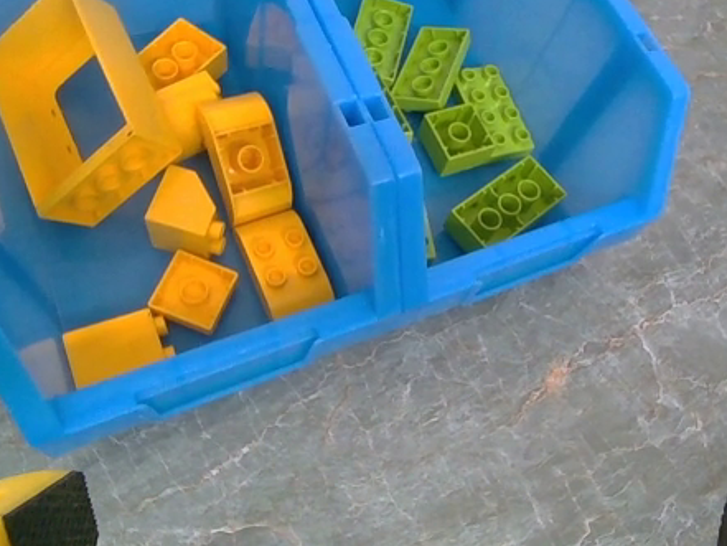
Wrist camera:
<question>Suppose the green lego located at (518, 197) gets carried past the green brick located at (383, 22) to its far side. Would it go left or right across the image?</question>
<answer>Left.</answer>
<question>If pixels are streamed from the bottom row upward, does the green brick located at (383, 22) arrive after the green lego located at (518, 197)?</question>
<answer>Yes.</answer>
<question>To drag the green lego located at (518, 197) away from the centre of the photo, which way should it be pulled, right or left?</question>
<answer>Right.</answer>
